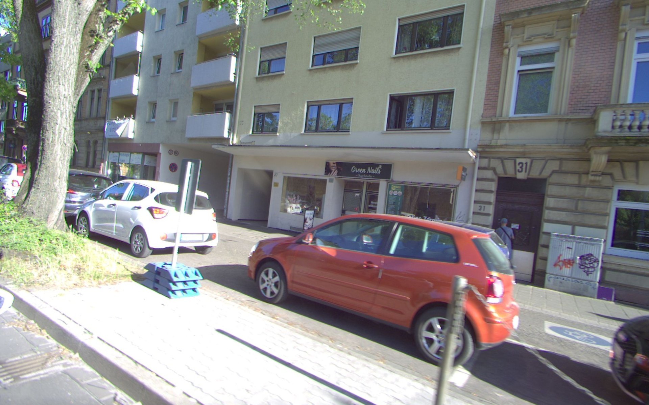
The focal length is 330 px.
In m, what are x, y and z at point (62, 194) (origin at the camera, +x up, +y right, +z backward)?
(0.29, -4.65, -5.88)

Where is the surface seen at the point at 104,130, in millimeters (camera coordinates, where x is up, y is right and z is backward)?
(5668, -16151, -24322)

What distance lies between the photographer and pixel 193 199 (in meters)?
4.58

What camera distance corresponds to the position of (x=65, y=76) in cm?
551

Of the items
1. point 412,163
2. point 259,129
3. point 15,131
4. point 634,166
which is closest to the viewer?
point 634,166

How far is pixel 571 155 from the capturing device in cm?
936

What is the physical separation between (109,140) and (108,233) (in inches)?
818

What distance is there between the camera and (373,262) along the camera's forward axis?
13.1 feet

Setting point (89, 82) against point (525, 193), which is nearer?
point (89, 82)

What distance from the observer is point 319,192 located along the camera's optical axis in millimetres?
18238

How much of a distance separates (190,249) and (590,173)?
1069 centimetres

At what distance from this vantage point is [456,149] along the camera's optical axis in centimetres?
978

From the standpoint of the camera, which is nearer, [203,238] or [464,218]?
[203,238]

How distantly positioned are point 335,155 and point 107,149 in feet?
64.7

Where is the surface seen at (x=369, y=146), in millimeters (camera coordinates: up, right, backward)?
(2417, 1695, -12880)

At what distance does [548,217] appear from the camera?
31.6 ft

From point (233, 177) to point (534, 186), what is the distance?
13.1 m

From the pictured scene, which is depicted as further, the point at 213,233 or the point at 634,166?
the point at 634,166

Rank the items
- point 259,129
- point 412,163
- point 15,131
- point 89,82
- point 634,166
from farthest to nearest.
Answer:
1. point 15,131
2. point 259,129
3. point 412,163
4. point 634,166
5. point 89,82

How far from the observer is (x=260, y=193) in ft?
60.0

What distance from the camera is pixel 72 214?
8.84m

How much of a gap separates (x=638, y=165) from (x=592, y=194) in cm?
118

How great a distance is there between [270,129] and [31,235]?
12111 mm
